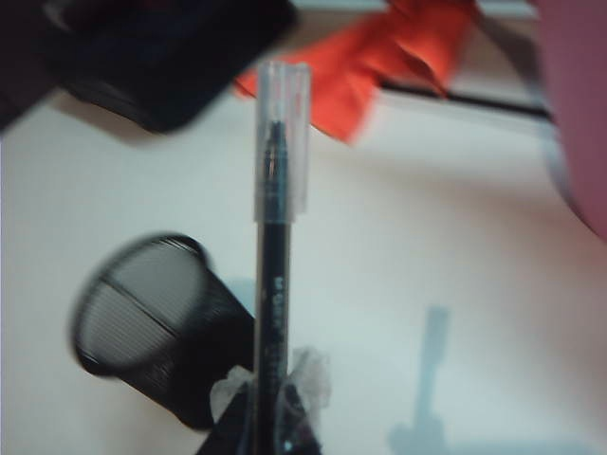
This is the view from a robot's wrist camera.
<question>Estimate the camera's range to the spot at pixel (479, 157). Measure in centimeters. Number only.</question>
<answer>35.5</answer>
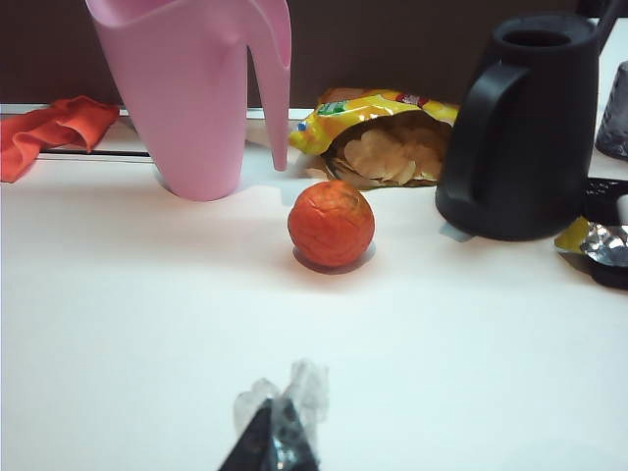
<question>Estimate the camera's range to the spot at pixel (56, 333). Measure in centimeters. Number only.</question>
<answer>34.2</answer>
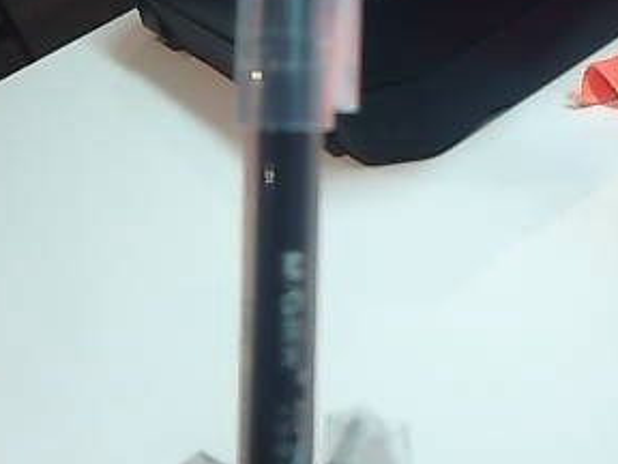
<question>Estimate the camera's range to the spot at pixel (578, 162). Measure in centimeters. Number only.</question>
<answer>41.3</answer>
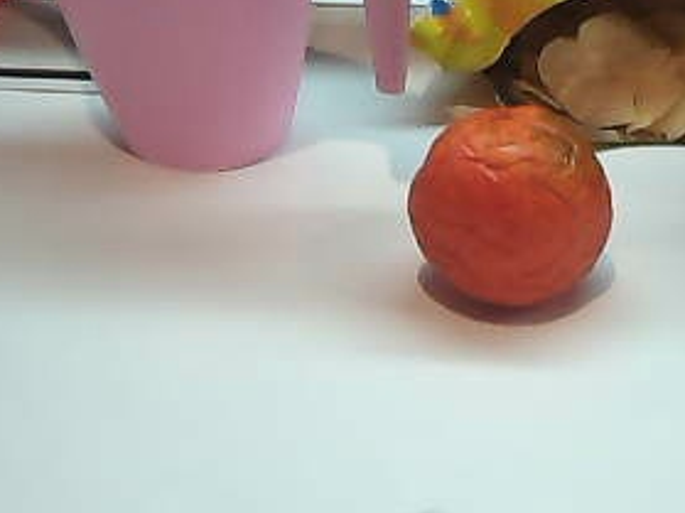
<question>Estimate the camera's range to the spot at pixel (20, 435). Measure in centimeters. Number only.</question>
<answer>37.8</answer>
